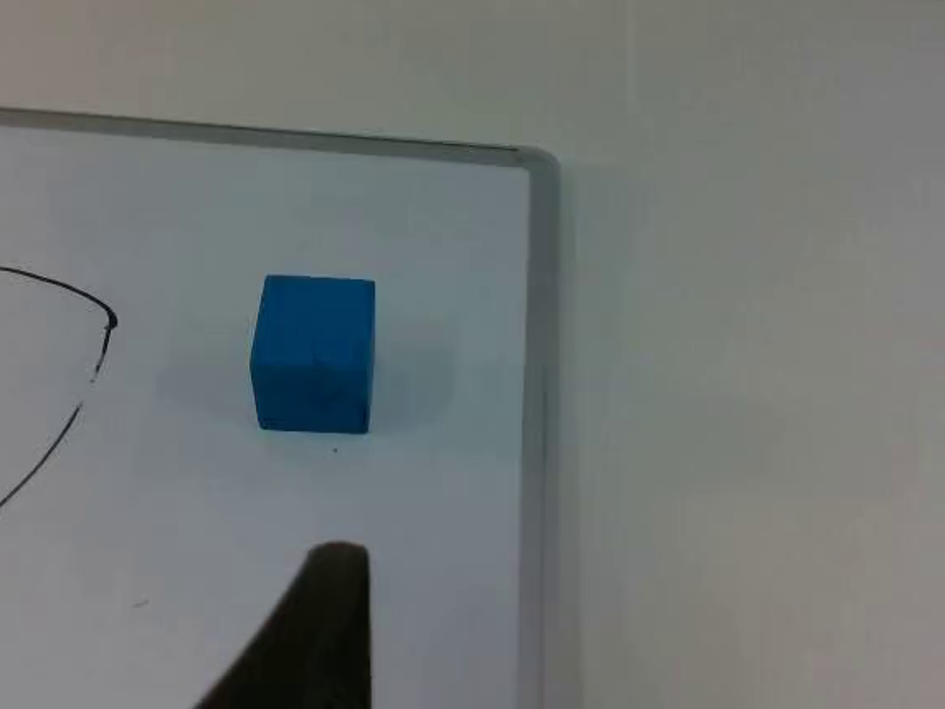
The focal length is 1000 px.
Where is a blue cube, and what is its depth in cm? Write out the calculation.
Pixel: (313, 356)
Endpoints: (308, 432), (316, 278)
Size in the image = √((316 − 308)² + (432 − 278)²) = 154 px
Physical size ≈ 6.9 cm
Depth = focal length × physical size ÷ size in the image = 1000 × 6.9 ÷ 154 = 44.8 cm
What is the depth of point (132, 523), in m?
0.421
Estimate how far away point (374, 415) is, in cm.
46.0
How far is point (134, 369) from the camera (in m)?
0.473
